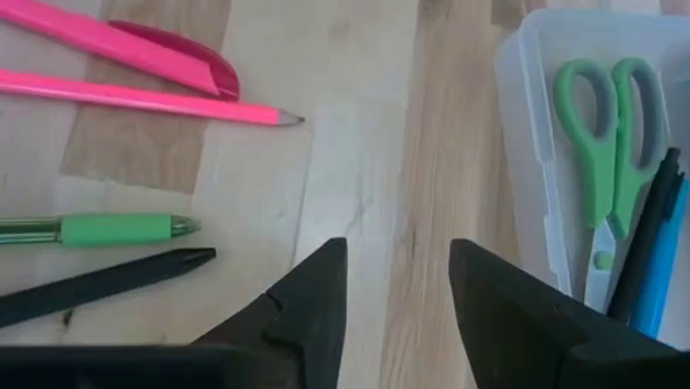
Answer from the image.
Question: Measure the surface at (117, 129) to the blue pen near (658, 271), straight line.
Answer: roughly 10.4 inches

Question: distance camera the blue pen near (658, 271)
Answer: roughly 8.9 inches

Question: What is the distance between the camera and the surface at (515, 105)?
Answer: roughly 8.0 inches

